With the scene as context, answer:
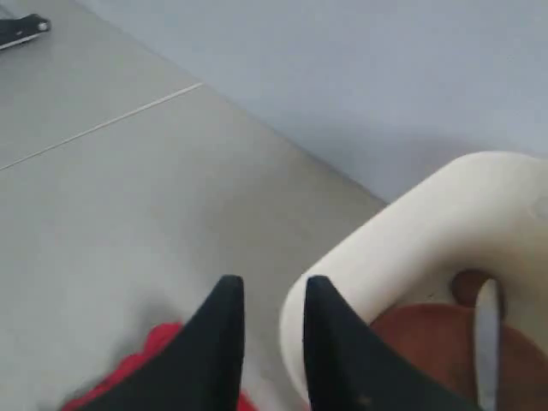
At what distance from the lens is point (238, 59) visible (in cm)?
58.1

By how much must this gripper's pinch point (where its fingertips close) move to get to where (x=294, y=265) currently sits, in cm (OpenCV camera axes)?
(2.1, 4.4, 30.9)

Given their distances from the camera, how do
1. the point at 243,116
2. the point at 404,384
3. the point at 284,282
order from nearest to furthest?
the point at 404,384, the point at 284,282, the point at 243,116

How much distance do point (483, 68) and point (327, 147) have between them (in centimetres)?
23.0

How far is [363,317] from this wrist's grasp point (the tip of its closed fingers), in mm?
235

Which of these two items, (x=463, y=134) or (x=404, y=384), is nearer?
(x=404, y=384)

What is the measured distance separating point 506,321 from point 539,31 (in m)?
0.230

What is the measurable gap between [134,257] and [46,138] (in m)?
0.297

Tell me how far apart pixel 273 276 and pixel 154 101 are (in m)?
0.398

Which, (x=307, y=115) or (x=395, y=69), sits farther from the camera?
(x=307, y=115)

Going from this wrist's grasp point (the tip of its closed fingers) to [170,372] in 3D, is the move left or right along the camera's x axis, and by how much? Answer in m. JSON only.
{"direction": "left", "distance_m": 0.019}

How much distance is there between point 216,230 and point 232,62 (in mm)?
261

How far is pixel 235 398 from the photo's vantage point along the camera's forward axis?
0.100 meters

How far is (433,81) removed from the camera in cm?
35.1

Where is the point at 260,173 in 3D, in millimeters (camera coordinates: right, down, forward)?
(-15, -20, 536)

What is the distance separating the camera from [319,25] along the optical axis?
42.3 centimetres

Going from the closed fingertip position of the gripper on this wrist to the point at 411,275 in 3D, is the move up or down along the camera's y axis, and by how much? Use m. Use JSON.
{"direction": "down", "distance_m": 0.039}

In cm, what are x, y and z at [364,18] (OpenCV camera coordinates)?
(8.1, -15.0, 37.3)

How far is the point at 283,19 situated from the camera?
1.520 feet

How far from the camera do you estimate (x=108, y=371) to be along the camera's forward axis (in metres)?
0.367

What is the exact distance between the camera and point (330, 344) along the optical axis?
82 millimetres

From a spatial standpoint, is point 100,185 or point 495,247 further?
point 100,185

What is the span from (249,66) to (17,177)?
0.343 meters

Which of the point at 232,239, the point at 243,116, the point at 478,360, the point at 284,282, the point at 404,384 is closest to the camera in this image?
the point at 404,384

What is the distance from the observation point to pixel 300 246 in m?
0.447

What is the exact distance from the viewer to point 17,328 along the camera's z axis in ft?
1.328

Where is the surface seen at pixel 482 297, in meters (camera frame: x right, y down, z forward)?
(0.182, 0.094, 0.370)
